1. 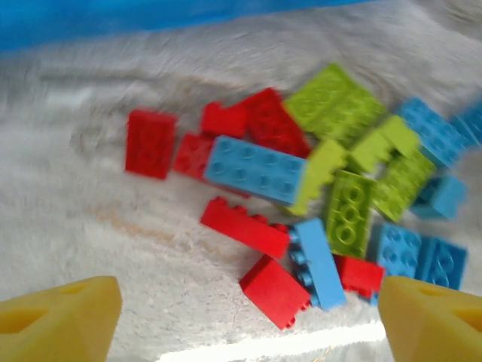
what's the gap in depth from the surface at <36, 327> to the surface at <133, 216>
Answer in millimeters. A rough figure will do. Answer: My estimate is 170 millimetres.
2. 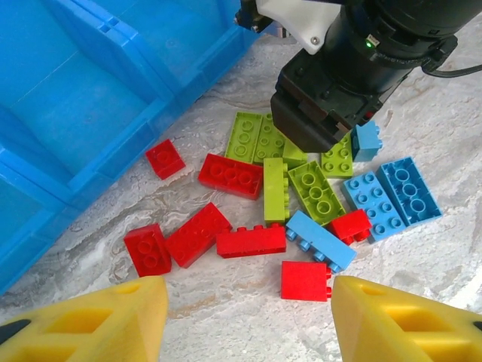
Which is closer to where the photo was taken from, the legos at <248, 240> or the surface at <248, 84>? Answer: The legos at <248, 240>.
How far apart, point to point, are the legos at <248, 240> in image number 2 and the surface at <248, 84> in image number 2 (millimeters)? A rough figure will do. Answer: Roughly 204 millimetres in a straight line.
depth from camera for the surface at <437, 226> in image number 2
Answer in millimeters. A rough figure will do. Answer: Roughly 284 millimetres.
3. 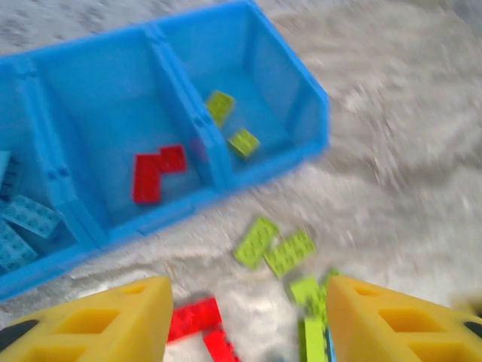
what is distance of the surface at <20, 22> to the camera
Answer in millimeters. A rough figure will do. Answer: It's about 445 millimetres away.
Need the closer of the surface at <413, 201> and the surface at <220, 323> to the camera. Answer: The surface at <220, 323> is nearer.
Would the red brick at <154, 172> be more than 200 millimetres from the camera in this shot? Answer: yes
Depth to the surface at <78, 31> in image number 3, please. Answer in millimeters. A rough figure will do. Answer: Around 487 millimetres.
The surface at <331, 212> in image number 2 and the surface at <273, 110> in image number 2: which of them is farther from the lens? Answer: I'd go with the surface at <331, 212> in image number 2.
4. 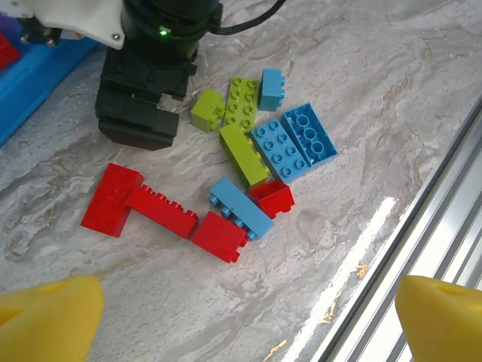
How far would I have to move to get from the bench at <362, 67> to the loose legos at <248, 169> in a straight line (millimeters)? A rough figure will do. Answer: Estimated: 200 millimetres.
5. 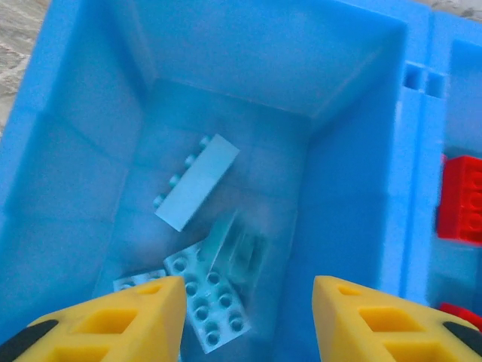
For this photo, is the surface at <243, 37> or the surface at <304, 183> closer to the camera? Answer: The closer one is the surface at <243, 37>.
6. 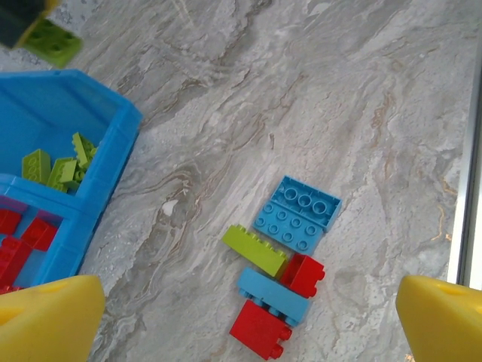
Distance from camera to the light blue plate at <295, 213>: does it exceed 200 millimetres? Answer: yes
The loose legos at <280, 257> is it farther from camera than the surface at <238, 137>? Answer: no
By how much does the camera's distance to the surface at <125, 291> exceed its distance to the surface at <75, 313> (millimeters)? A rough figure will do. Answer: 248 millimetres farther.
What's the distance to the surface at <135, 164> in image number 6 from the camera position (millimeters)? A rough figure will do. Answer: Depth: 408 millimetres.
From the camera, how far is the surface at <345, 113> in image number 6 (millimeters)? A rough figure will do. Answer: 348 millimetres from the camera.
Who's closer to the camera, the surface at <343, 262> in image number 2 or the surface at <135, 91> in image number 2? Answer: The surface at <343, 262> in image number 2, by the look of it.
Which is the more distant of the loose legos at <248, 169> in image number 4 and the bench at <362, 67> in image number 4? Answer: The bench, by depth.
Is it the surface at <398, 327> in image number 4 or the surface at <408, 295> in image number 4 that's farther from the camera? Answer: My answer is the surface at <398, 327> in image number 4.
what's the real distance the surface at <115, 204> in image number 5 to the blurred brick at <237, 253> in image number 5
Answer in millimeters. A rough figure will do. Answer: approx 90 millimetres
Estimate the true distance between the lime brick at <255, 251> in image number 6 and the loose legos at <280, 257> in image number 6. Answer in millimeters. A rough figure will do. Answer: approx 24 millimetres
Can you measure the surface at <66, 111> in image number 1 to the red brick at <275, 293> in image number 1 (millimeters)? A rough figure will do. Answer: approx 215 millimetres
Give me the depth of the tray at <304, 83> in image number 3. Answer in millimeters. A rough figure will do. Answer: 369 millimetres from the camera.
